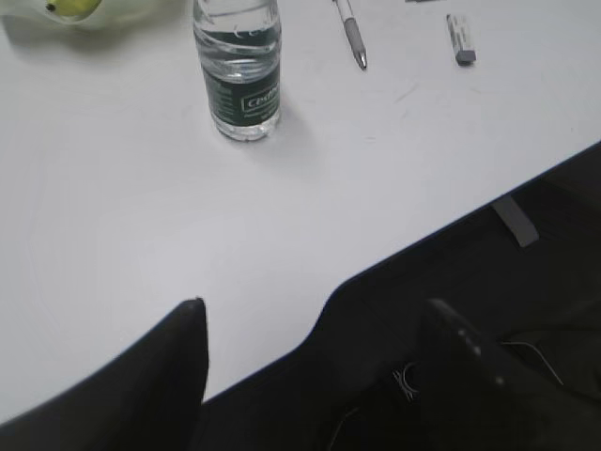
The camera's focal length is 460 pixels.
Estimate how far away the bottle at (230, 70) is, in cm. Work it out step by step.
Physical size ≈ 5.3 cm
Edge pixels: (202, 70), (280, 70)
Size in pixels = 280 - 202 = 78 px
Depth = focal length · physical size / size in pixels = 460 · 5.3 / 78 = 31.3 cm
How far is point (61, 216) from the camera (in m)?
0.350
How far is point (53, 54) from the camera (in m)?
0.412
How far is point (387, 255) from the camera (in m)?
0.350
